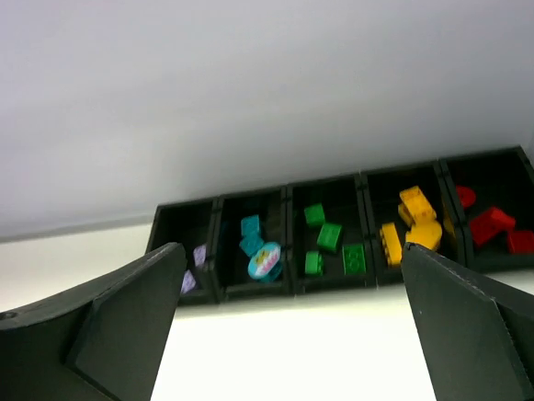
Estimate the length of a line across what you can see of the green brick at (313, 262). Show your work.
Physical span ≈ 3.7 cm
Edges: (313, 251), (313, 275)
Span in the image = 275 - 251 = 24 px
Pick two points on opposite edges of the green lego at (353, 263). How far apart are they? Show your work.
Physical span ≈ 4.8 cm
Edges: (352, 244), (355, 274)
Span in the image = sqrt((355 - 352)^2 + (274 - 244)^2) = 30 px
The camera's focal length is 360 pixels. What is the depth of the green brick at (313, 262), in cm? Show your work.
Depth = focal length * physical span / span in the image = 360 * 3.7 / 24 = 55.5 cm
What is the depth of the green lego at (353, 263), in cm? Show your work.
Depth = focal length * physical span / span in the image = 360 * 4.8 / 30 = 57.6 cm
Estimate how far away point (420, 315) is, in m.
0.126
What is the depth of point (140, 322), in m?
0.109
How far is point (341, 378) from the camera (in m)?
0.479
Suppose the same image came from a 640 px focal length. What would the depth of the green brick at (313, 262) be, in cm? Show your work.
Depth = focal length * physical span / span in the image = 640 * 3.7 / 24 = 98.7 cm
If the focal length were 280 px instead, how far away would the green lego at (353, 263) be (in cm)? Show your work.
Depth = focal length * physical span / span in the image = 280 * 4.8 / 30 = 44.8 cm
